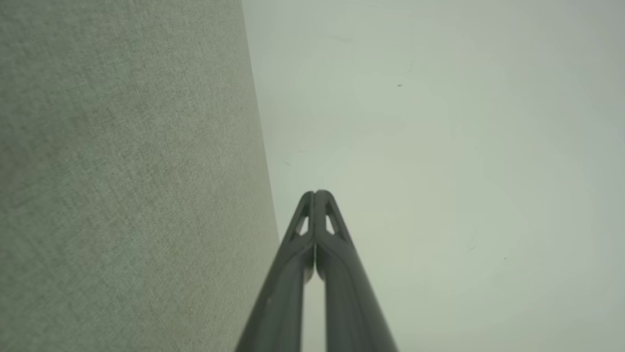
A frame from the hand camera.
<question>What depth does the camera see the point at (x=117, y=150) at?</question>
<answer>Approximately 17 cm</answer>
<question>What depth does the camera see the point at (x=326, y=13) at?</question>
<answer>Approximately 48 cm</answer>
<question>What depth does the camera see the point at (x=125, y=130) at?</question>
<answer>Approximately 18 cm</answer>
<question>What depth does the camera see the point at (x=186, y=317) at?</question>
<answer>Approximately 24 cm</answer>
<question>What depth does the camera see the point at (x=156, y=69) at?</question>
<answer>Approximately 22 cm</answer>
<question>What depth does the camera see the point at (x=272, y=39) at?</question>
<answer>Approximately 50 cm</answer>
